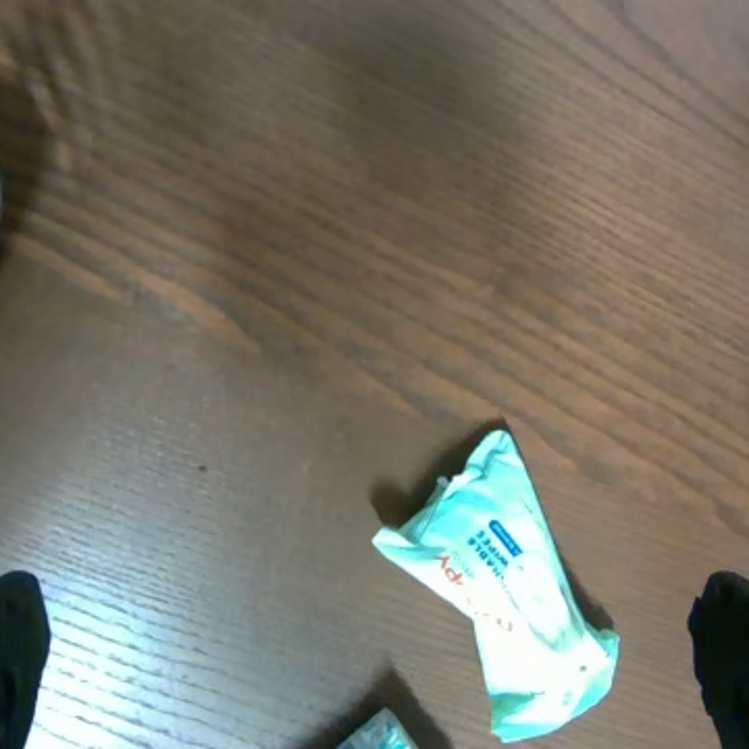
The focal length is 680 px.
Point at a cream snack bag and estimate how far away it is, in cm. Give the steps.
Position in the image: (475, 548)
Endpoints: (439, 484), (584, 712)
Size in the image = √((584 - 439)² + (712 - 484)²) = 270 px
Actual size ≈ 11.3 cm
Depth = focal length · actual size / size in the image = 680 · 11.3 / 270 = 28.5 cm
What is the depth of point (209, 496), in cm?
28.9
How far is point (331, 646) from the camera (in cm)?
29.6
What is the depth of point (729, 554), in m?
0.341
